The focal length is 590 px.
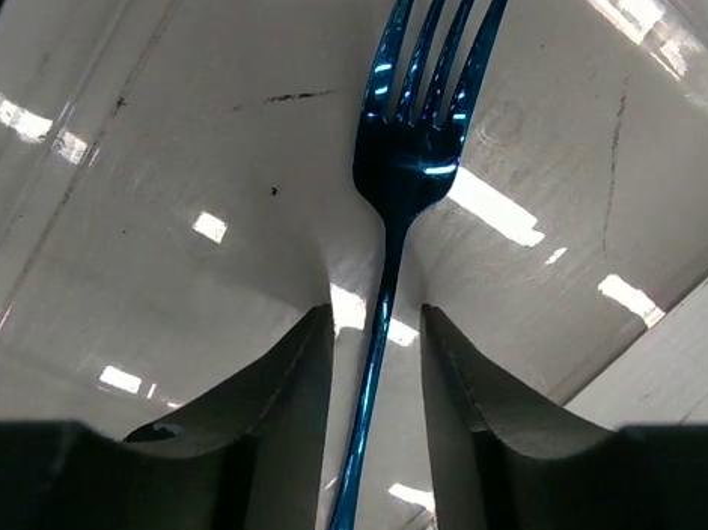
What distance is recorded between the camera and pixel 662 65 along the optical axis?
0.124m

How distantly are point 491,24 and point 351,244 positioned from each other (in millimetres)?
58

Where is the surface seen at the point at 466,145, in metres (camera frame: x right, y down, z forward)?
(0.025, -0.027, 0.132)

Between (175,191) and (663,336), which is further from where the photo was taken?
(663,336)

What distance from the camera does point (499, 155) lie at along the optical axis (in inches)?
5.26

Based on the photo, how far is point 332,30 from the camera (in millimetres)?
117

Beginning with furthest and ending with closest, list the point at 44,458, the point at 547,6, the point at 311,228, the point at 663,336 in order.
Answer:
the point at 663,336 > the point at 311,228 > the point at 547,6 > the point at 44,458

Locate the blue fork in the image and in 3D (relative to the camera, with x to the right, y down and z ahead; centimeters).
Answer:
(416, 134), at (1.3, -2.8, 12.5)

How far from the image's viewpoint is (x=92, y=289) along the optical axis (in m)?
0.146

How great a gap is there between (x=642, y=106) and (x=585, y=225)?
0.031m

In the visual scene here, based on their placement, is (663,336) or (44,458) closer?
(44,458)

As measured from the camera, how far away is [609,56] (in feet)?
0.402

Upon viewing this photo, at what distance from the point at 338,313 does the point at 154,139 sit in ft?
0.200

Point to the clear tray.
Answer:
(122, 179)

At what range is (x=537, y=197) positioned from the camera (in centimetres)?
14.0

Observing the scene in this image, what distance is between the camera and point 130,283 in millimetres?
146

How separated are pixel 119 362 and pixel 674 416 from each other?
168 mm

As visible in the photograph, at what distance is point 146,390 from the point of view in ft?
0.535

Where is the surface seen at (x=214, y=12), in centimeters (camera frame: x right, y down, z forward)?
(-2.7, -4.9, 11.5)
